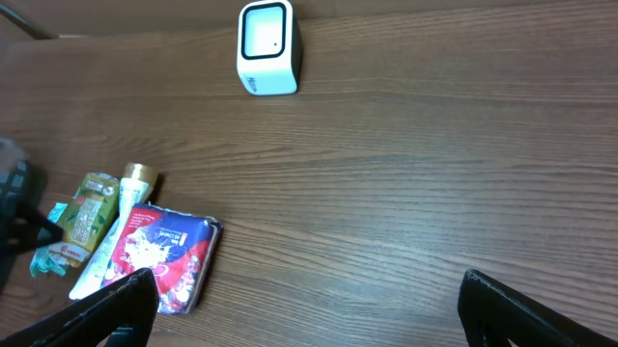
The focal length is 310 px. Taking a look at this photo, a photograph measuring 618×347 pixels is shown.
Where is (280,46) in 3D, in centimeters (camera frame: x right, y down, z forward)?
(-3.8, -18.4, 46.0)

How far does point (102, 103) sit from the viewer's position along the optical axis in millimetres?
631

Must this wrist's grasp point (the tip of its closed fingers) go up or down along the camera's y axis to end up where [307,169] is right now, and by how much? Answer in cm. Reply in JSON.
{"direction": "up", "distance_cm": 3.9}

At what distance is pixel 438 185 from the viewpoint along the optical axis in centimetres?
39.4

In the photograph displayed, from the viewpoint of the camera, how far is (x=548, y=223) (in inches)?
13.63

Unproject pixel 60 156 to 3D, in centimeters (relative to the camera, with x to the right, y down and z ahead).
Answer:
(-48.1, -3.0, 60.7)

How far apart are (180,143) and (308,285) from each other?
324mm

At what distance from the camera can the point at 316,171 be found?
44.7 centimetres

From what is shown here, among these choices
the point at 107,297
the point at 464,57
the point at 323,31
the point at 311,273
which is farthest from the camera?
the point at 323,31

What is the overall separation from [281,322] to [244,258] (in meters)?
0.096

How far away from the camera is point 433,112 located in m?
0.432

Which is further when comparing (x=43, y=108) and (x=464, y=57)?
(x=43, y=108)

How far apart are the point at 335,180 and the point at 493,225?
0.198m

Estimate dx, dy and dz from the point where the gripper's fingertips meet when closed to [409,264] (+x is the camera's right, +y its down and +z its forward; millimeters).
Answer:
(123, 75, 275)

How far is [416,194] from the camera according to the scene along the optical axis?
0.397m

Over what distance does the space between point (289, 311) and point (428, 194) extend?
0.227 meters

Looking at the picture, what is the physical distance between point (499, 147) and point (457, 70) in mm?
129

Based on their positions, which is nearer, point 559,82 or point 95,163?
point 559,82

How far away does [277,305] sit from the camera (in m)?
0.394

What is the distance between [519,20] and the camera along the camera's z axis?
44.7 cm

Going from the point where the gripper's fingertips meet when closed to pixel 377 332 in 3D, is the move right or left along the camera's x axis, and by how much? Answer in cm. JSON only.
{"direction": "right", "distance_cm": 8.1}

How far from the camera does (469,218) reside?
37.0cm

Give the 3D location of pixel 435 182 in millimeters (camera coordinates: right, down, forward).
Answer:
(164, 14, 396)

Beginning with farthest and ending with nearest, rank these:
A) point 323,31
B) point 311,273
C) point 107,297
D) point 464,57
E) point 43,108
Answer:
point 43,108
point 323,31
point 464,57
point 311,273
point 107,297

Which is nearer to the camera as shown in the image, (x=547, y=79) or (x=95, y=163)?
(x=547, y=79)

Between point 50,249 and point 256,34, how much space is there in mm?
448

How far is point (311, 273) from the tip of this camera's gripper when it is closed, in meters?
0.316
